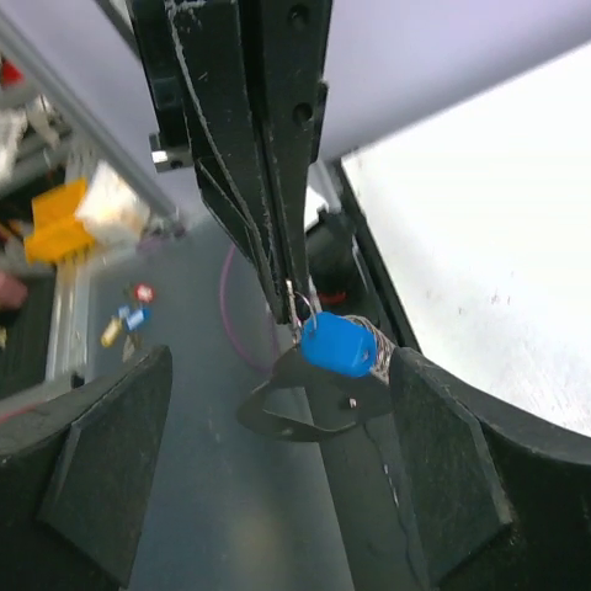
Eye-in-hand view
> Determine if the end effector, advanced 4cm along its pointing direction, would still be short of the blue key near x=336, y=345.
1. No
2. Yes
1. No
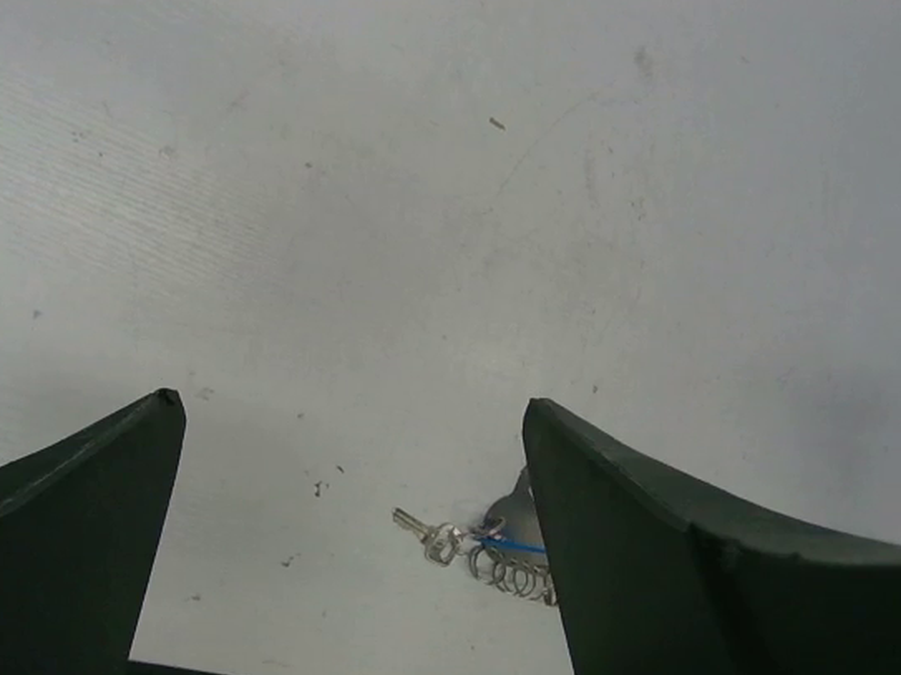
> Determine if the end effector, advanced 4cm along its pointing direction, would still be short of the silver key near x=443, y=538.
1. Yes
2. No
1. Yes
